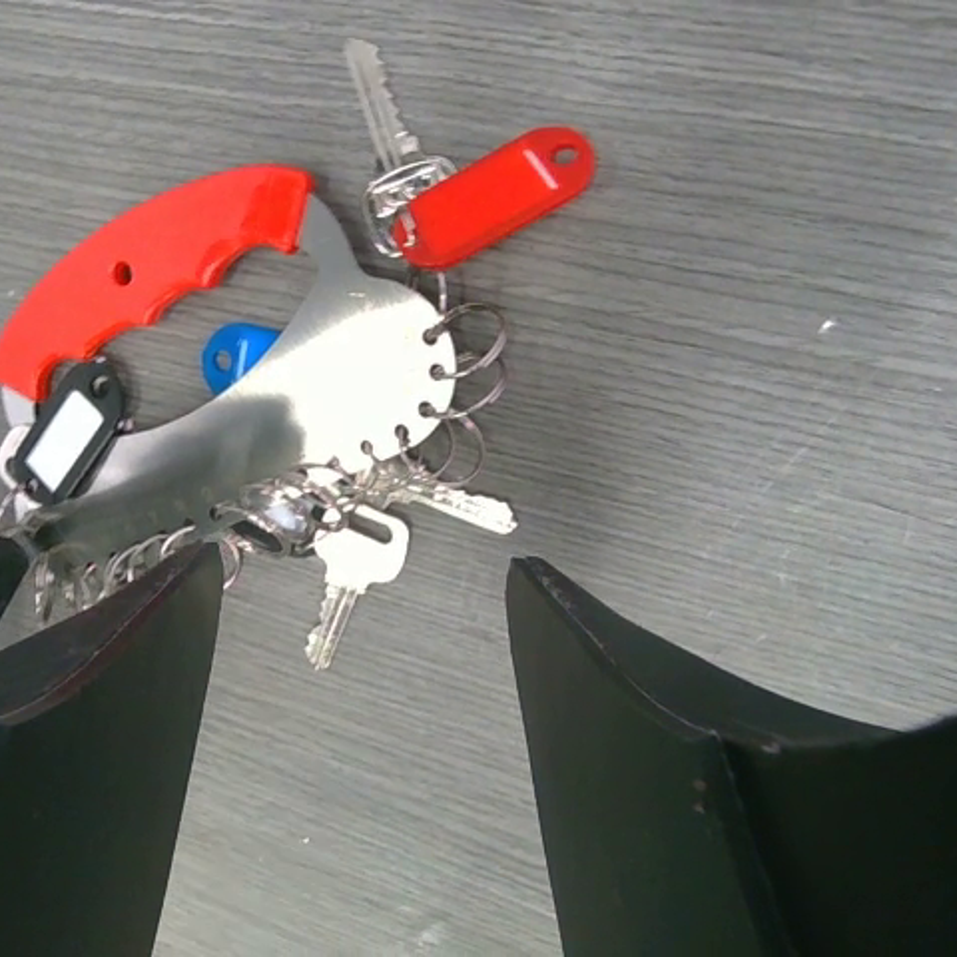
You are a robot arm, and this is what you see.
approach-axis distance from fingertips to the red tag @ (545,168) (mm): 82
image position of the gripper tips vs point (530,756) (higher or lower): higher
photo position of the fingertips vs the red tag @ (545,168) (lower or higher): lower
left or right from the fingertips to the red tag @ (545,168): right
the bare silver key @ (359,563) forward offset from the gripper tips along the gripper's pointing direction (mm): 38
